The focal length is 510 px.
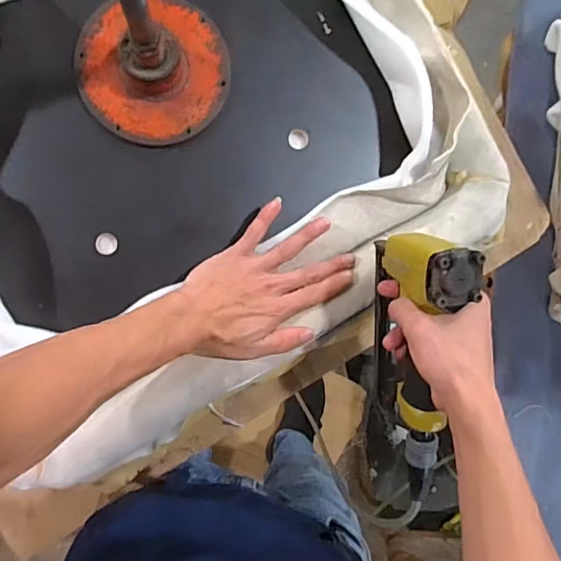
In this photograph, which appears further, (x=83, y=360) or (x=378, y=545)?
(x=378, y=545)

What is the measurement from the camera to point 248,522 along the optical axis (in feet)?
1.341

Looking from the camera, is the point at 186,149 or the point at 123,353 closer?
the point at 123,353

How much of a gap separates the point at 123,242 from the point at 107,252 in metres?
0.018

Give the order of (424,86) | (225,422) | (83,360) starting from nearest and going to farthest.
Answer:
(83,360), (424,86), (225,422)

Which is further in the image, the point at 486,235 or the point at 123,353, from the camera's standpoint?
the point at 486,235

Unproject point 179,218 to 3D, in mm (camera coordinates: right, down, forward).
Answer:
(-102, -63, 513)

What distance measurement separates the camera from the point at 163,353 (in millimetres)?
412

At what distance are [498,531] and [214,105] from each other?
0.434 m

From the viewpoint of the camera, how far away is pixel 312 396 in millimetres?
1307

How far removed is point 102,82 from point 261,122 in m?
0.158

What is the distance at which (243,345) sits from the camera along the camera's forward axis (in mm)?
458

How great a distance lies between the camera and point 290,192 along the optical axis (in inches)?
20.46

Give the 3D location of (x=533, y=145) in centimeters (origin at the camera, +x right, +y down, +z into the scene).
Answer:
(46.6, -24.9, 93.5)

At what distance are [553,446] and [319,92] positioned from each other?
784mm

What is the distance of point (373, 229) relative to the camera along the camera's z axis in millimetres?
528

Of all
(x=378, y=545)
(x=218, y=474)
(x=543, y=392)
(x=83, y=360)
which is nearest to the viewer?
(x=83, y=360)

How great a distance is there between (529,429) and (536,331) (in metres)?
0.180

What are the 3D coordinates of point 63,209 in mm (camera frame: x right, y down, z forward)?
(-207, -68, 483)

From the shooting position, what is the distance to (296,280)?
19.23 inches

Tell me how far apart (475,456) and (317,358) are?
23.5cm

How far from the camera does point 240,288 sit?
465 millimetres

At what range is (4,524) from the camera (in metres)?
0.534
